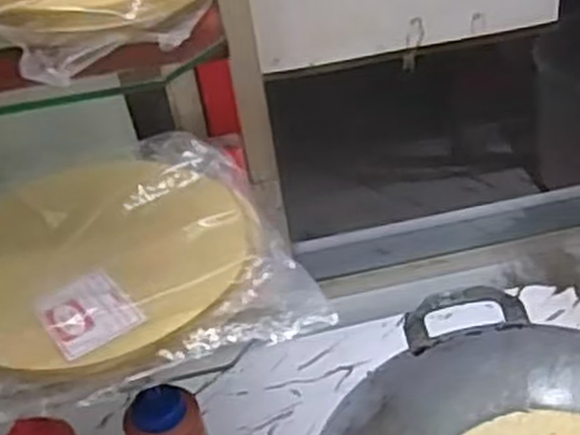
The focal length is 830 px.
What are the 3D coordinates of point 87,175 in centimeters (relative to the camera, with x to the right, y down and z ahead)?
(-16.8, -3.5, 71.3)

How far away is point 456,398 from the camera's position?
2.188 feet

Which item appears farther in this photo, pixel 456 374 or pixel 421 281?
pixel 421 281

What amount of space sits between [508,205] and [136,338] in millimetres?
640

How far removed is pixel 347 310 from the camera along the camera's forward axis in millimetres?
948

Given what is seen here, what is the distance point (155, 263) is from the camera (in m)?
0.611

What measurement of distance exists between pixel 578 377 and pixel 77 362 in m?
0.391

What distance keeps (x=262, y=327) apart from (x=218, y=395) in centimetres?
32.7

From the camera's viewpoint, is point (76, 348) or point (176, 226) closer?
point (76, 348)

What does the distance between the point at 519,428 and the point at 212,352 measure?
25.4 cm

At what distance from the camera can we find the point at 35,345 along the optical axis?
55.6 centimetres

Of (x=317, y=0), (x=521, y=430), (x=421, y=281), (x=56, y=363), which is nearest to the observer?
(x=56, y=363)

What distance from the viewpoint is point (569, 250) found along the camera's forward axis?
0.977 meters

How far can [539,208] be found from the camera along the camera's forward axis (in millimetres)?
1046

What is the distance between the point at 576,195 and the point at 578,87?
0.466 ft

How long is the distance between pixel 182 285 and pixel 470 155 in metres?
0.709

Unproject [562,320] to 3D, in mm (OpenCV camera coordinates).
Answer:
(303, 115, 906)

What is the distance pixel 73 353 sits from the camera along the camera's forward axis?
1.803 ft

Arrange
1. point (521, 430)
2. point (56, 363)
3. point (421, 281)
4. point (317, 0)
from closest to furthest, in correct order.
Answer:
point (56, 363), point (521, 430), point (317, 0), point (421, 281)

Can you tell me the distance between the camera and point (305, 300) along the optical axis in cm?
59.9

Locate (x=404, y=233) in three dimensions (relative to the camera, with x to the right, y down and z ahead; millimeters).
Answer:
(144, 20, 1036)

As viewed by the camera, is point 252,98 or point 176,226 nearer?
point 176,226

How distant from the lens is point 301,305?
1.958ft
